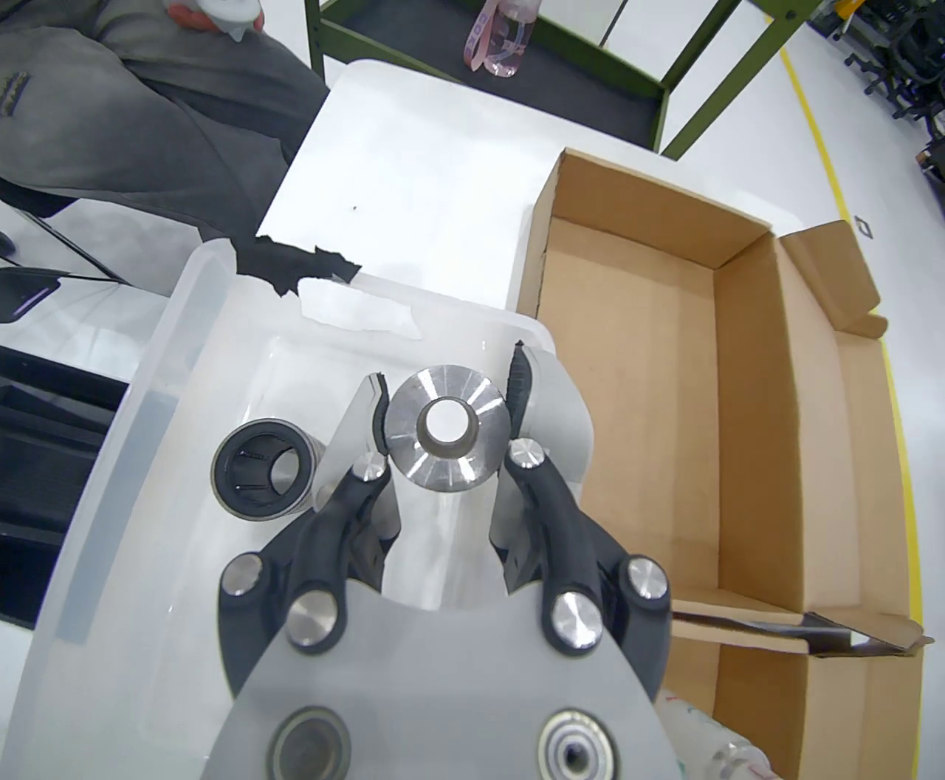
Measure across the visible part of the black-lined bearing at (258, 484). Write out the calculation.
Physical span ~ 5.1 cm
Edges: (248, 520), (278, 419)
Span in the image = sqrt((278 - 248)**2 + (520 - 419)**2) = 105 px
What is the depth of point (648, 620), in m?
0.062
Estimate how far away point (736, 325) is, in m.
0.321
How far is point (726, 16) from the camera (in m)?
0.567
